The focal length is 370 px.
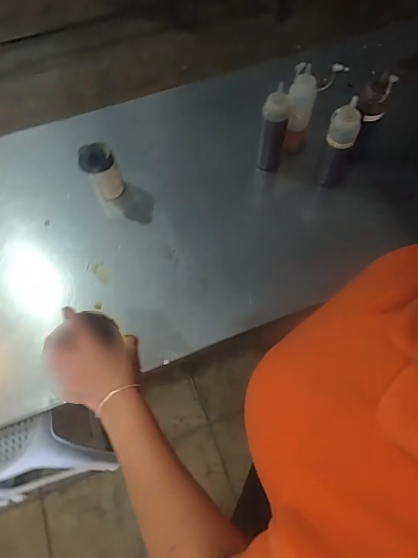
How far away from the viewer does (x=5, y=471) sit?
0.868m

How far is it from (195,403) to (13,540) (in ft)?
2.306

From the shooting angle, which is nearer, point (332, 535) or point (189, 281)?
point (332, 535)

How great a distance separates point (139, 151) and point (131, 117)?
0.107 metres

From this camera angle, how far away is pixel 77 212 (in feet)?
2.409

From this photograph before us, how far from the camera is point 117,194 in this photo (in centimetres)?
74.1

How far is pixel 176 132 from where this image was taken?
2.830ft

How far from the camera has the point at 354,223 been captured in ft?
2.374

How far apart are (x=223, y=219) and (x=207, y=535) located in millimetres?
545

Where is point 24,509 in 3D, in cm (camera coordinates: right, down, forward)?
(-60.0, 74.9, 120.3)

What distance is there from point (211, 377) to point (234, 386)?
0.300ft

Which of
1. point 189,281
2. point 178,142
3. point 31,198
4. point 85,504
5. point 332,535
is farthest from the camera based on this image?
point 85,504

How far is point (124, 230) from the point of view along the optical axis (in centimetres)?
71.6

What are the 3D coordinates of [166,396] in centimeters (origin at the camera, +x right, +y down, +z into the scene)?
(-15.3, 42.7, 133.9)

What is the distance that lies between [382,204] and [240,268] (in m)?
0.313

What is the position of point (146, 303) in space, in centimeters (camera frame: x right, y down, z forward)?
(-11.0, 4.4, 65.2)

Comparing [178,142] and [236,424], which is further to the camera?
[236,424]

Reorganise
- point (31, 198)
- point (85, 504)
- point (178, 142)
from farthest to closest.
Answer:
point (85, 504)
point (178, 142)
point (31, 198)

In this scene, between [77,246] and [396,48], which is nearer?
[77,246]

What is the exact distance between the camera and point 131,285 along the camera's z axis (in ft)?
2.196

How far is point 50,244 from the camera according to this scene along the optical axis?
0.713m

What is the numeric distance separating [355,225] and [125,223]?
44.9 cm

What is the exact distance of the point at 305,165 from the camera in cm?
75.7
